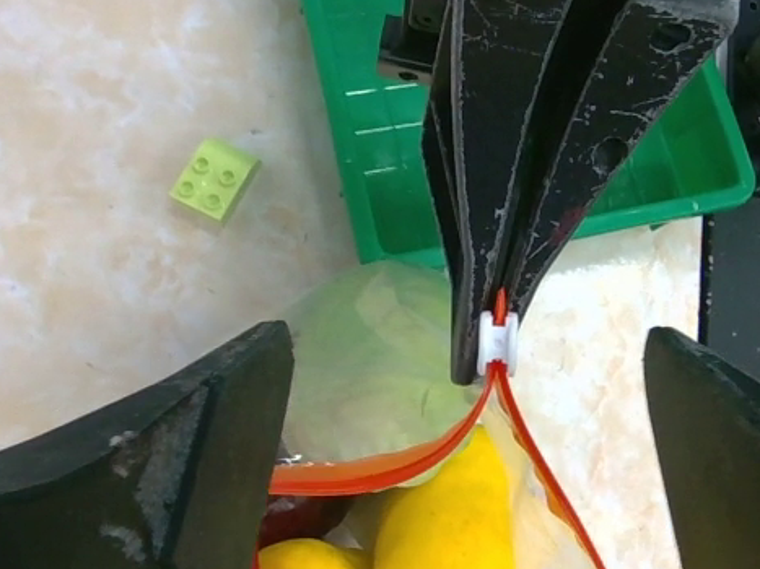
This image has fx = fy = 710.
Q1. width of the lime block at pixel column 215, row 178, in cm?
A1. approx. 3.4 cm

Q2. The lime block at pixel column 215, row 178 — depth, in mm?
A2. approx. 399 mm

